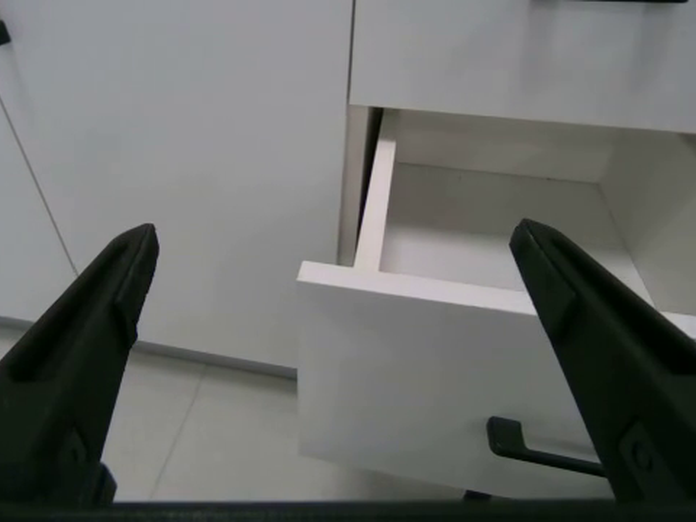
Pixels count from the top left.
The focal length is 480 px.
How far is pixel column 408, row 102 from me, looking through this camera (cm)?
44.0 cm, roughly.
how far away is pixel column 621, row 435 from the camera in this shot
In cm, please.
About 9.2 cm.
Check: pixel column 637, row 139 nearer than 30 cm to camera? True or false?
False
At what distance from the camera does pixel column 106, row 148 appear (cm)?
Somewhere near 50.8 cm.
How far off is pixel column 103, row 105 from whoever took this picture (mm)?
It's 476 mm away.
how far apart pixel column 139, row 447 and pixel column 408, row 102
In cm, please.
Estimated: 64.4 cm.
